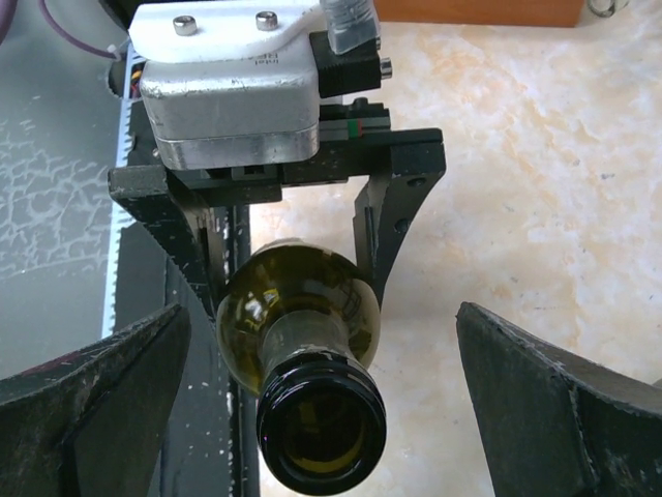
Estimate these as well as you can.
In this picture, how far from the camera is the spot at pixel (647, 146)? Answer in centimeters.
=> Approx. 36.0 cm
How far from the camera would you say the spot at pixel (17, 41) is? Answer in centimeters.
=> Approx. 59.5 cm
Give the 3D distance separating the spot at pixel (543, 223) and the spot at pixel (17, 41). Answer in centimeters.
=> Approx. 68.5 cm
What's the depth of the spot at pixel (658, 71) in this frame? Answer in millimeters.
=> Approx. 379 mm
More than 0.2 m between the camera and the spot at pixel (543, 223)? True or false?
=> True
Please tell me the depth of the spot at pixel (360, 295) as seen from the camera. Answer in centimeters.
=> Approx. 19.6 cm
